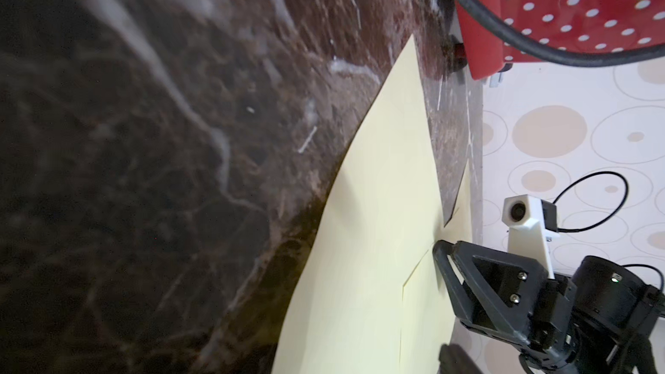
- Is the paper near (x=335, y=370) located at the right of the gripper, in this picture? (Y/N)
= N.
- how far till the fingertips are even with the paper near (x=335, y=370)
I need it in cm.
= 2.5
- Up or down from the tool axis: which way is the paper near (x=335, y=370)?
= down
